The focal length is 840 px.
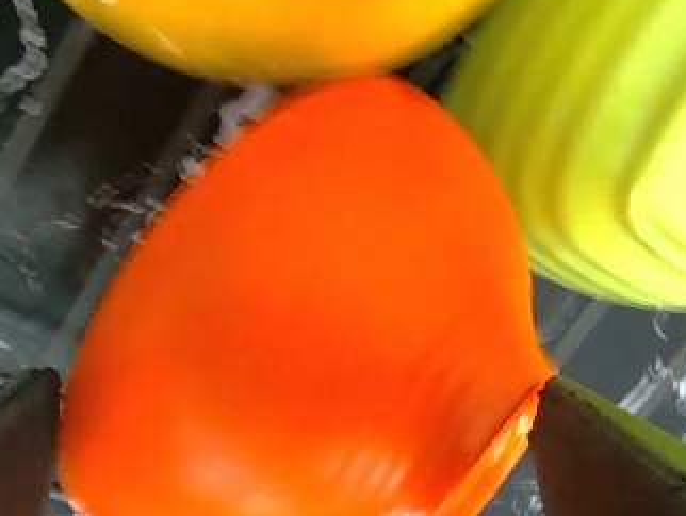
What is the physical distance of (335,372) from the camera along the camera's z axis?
0.435 feet

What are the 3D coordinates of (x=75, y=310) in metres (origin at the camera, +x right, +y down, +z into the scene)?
(-0.071, 0.014, 0.219)

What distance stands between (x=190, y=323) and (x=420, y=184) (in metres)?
0.047

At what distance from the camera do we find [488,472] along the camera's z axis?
0.459 feet

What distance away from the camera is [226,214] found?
136 millimetres

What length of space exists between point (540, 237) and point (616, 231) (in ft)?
0.060

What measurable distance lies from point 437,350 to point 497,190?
38mm

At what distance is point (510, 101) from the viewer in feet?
0.619

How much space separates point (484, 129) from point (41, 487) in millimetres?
122

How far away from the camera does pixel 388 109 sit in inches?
5.96

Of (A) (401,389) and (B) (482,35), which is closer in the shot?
(A) (401,389)

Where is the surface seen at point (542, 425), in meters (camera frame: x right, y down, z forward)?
(0.034, 0.029, 0.143)

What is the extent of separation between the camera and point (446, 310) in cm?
13.9

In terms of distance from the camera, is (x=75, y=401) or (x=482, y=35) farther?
(x=482, y=35)

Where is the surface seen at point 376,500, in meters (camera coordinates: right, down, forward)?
(0.005, 0.039, 0.133)

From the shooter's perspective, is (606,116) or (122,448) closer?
(122,448)

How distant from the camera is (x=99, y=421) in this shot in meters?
0.134

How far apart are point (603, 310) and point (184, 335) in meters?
0.192

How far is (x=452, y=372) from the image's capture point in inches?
5.39

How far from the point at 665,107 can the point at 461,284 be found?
0.065 m

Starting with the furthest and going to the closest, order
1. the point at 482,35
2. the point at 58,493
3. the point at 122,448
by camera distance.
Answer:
1. the point at 58,493
2. the point at 482,35
3. the point at 122,448

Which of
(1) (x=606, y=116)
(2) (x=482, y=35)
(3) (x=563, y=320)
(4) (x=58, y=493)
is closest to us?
(1) (x=606, y=116)

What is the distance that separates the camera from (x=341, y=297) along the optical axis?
135 mm
